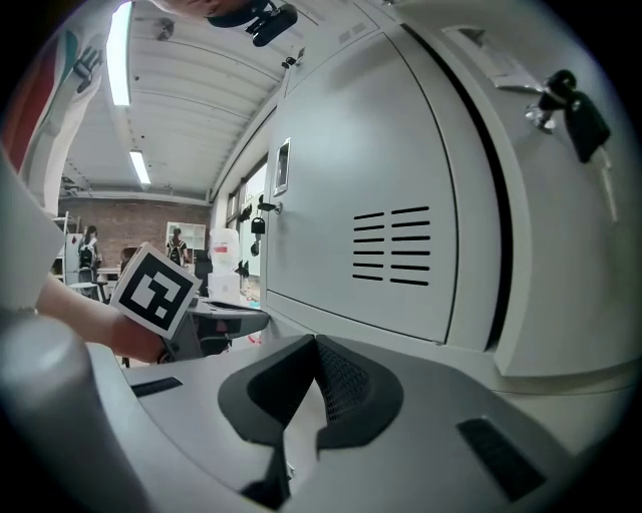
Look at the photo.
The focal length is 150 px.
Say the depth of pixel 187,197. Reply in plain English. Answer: It's about 3056 mm away.
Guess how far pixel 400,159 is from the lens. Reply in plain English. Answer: Depth: 104 mm.
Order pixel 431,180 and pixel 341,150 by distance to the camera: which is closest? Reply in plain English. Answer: Pixel 431,180 is nearer the lens.
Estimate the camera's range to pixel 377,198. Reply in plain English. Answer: Depth: 122 mm.
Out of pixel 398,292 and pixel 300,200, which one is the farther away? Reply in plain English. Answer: The farther one is pixel 300,200.
